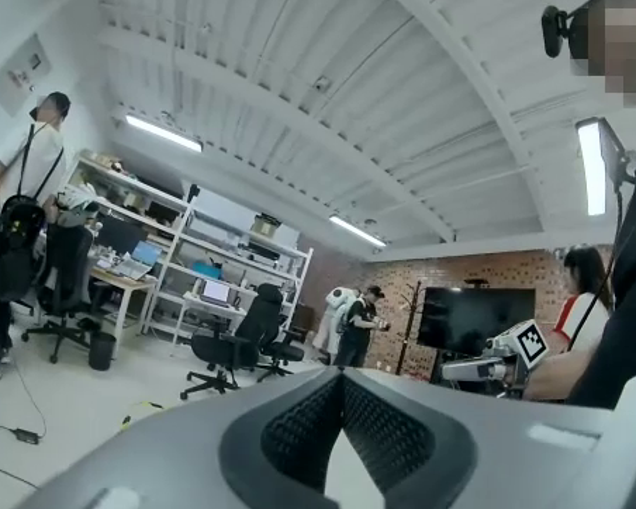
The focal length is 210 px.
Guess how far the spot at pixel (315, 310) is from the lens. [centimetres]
Maybe 608.3 centimetres.
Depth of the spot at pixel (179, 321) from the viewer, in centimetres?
About 217.6 centimetres from the camera.
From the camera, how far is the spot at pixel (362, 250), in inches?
Around 185.3 inches.
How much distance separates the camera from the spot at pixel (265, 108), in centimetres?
190.9 centimetres.
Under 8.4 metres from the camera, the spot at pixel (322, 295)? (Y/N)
Y
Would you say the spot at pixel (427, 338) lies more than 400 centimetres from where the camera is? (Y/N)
N
